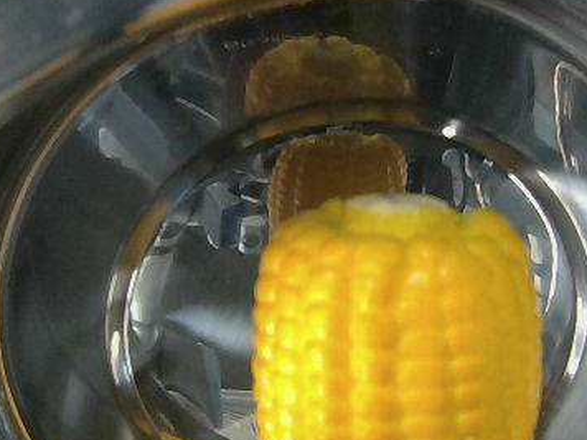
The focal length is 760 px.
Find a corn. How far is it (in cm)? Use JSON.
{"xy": [396, 368], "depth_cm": 12.4}
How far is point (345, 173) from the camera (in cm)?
21.0
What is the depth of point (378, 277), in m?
0.128
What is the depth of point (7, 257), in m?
0.198
